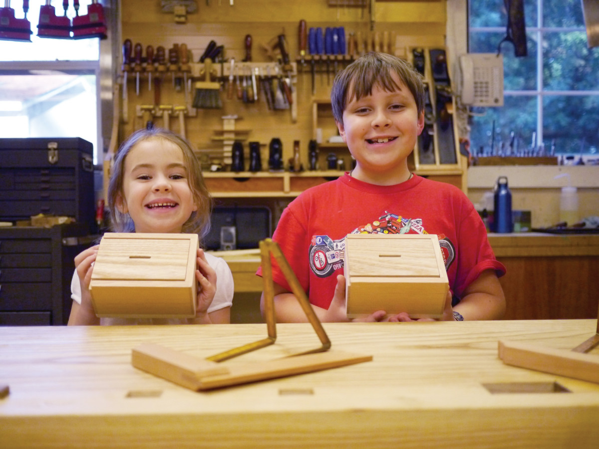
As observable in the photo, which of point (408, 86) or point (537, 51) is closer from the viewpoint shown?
point (408, 86)

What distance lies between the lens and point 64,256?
2.69 meters

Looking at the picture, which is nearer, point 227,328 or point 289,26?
point 227,328

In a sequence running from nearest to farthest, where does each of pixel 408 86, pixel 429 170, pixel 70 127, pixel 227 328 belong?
pixel 227 328, pixel 408 86, pixel 429 170, pixel 70 127

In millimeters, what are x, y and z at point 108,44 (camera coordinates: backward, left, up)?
(-3527, 1350, 1273)

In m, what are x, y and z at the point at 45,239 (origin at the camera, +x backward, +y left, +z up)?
(-2.67, 1.36, -0.08)

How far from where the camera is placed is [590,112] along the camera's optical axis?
374 cm

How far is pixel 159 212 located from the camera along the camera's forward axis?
48.9 inches

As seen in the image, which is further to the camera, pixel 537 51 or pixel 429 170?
pixel 537 51

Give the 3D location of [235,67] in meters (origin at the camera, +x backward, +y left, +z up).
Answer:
(-3.28, 0.42, 1.03)

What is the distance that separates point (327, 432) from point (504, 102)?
376 centimetres

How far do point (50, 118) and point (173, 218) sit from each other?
300cm

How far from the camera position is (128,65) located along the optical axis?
3.22 meters

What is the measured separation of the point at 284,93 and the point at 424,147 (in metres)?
0.98

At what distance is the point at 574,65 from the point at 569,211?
1.18 metres

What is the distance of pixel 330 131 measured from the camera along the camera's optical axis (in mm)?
3500

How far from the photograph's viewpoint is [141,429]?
1.45ft

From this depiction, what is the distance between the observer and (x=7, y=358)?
2.06 feet

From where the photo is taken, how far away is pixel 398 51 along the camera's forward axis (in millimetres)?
3479

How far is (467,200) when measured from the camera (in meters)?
1.36

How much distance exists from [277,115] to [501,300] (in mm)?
2547

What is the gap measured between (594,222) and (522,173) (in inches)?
22.8

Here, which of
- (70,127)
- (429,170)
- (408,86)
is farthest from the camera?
(70,127)
